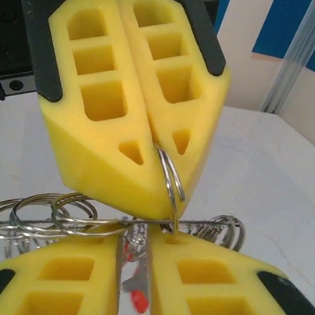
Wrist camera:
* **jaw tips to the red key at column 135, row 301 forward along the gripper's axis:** 98 millimetres
